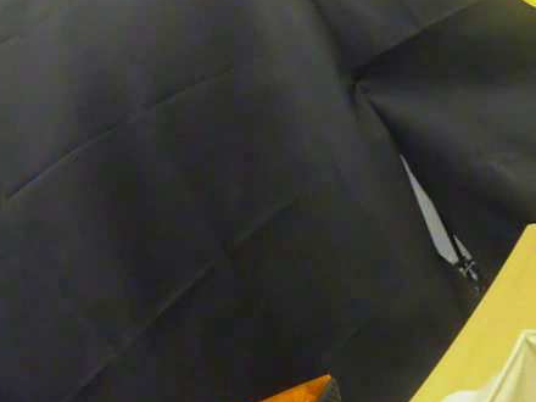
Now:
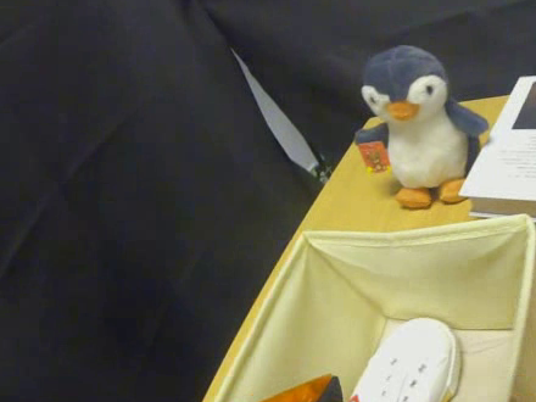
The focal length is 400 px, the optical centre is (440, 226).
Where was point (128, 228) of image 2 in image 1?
[290, 302]
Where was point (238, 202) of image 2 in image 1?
[396, 290]
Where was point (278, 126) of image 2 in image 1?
[432, 222]
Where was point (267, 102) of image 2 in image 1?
[424, 199]
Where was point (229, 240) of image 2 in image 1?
[384, 324]
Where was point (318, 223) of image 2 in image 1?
[489, 318]
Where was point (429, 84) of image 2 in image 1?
out of view
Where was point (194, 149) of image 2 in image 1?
[360, 236]
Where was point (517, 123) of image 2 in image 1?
out of view
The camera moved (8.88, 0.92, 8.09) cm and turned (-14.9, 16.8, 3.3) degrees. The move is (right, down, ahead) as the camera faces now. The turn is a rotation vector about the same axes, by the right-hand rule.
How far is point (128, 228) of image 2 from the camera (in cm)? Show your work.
Same point in image 1: (290, 302)
Lens distortion: too large to triangulate
Depth by eye: about 65.3 cm
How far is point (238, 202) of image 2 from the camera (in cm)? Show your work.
Same point in image 1: (396, 290)
Lens distortion: too large to triangulate
Depth by eye: about 90.9 cm
